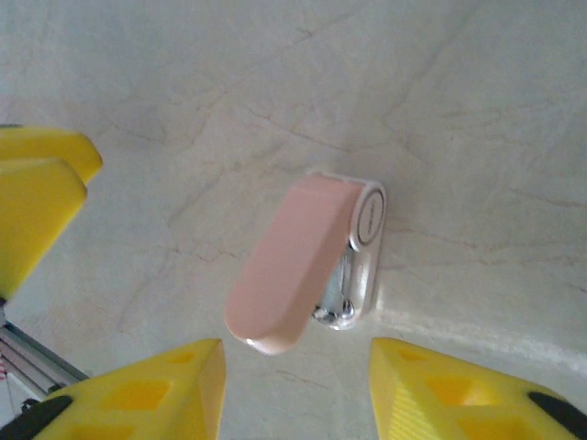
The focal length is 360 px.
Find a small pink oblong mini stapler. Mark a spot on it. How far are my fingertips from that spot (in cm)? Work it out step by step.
Where the fingertips would meet: pixel (294, 357), depth ≈ 9.3 cm
Small pink oblong mini stapler: pixel (310, 266), depth ≈ 11.2 cm
Ahead = object depth - fingertip depth = 11.2 - 9.3 = 1.9 cm
Right of the fingertips ≈ 0.5 cm
Down from the fingertips ≈ -2.1 cm
Distance = √(ahead² + right² + down²) = √(1.9² + 0.5² + (-2.1)²) = 2.9 cm
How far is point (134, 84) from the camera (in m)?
0.225
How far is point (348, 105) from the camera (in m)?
0.142
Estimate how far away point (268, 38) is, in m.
0.159
